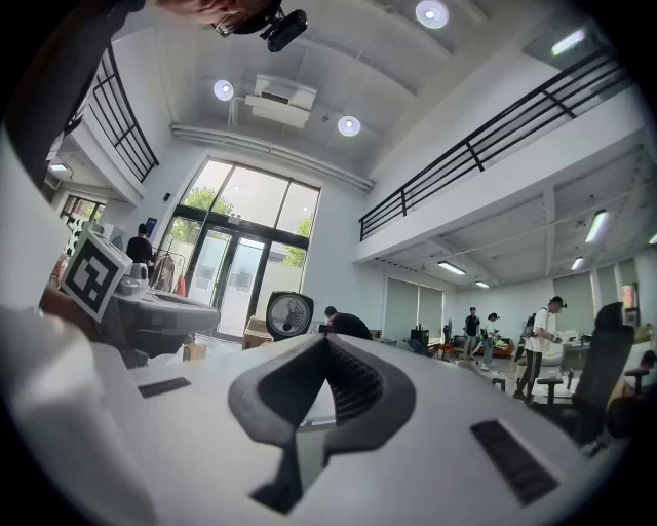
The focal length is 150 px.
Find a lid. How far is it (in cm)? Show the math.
Position in the image: (288, 315)
Edges: (266, 315), (312, 315)
Size in the image = 312 - 266 = 46 px
True size: about 25.7 cm
Depth = focal length * true size / size in the image = 150 * 25.7 / 46 = 83.8 cm
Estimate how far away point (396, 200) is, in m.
3.007
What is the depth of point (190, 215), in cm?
287.6
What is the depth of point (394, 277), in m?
4.326
